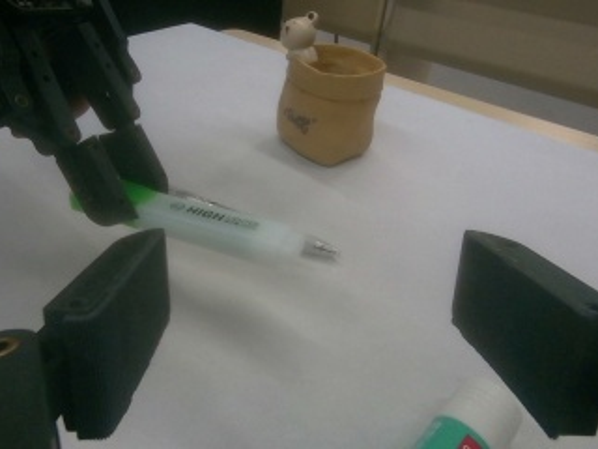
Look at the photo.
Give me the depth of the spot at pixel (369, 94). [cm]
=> It's roughly 31.0 cm from the lens.
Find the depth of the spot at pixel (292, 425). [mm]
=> Roughly 175 mm from the viewpoint.
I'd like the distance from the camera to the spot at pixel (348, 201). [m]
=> Around 0.306 m.
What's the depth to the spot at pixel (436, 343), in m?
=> Roughly 0.215 m from the viewpoint.
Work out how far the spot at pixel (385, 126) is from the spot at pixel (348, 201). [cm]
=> ~14.0 cm
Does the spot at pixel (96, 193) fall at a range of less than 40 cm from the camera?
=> yes
